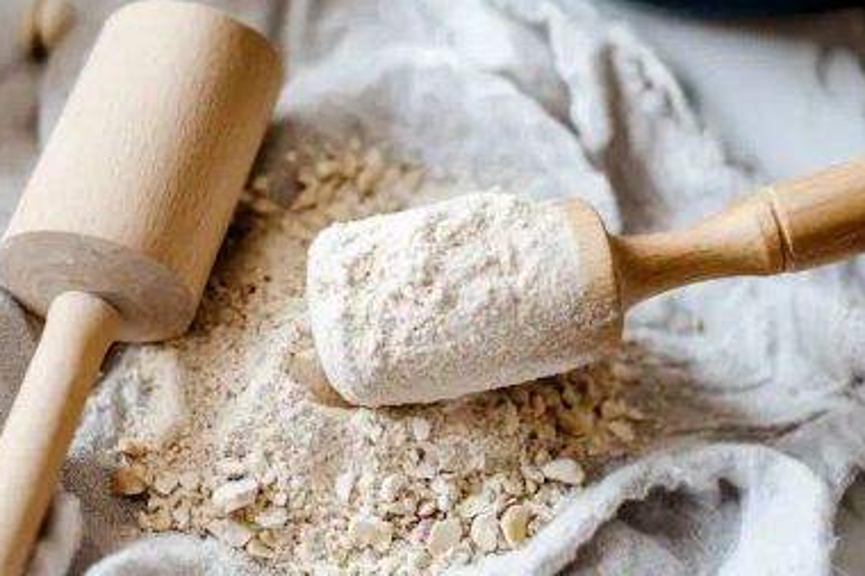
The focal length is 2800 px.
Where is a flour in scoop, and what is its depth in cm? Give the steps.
Pixel: (454, 301)
Edges: (308, 310), (613, 288)
Size in the image = sqrt((613 - 308)**2 + (310 - 288)**2) = 306 px
Actual size ~ 5.6 cm
Depth = focal length * actual size / size in the image = 2800 * 5.6 / 306 = 51.2 cm
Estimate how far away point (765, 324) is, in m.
0.552
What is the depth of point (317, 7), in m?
0.612
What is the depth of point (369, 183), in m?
0.569
